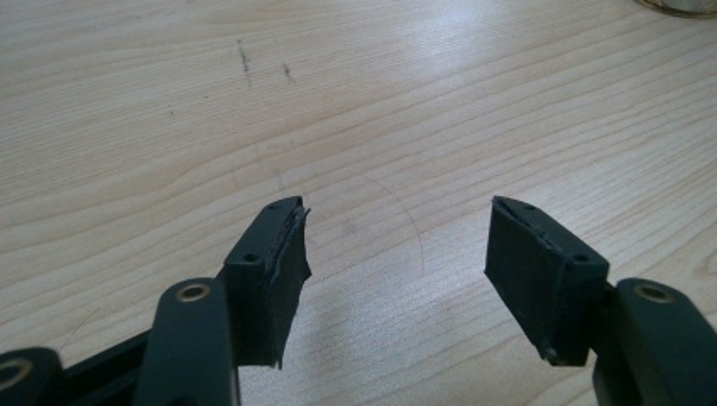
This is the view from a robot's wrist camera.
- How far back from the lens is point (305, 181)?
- 164 mm.
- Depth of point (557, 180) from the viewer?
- 159 mm.
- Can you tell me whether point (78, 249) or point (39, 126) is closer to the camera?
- Point (78, 249).
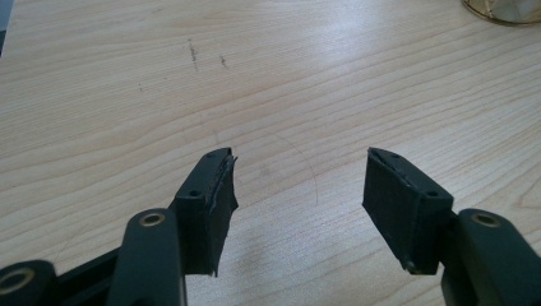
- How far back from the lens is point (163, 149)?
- 172 mm.
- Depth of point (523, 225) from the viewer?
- 138 mm.
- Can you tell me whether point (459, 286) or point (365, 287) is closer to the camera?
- Point (459, 286).
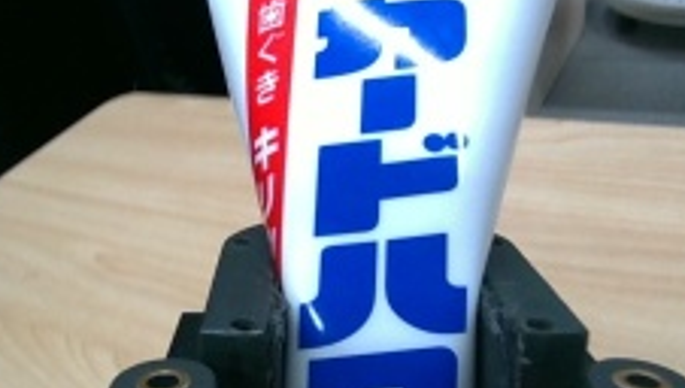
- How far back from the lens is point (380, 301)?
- 81 mm.
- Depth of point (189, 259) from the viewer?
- 346 mm.
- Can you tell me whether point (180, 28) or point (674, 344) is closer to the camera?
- Point (674, 344).
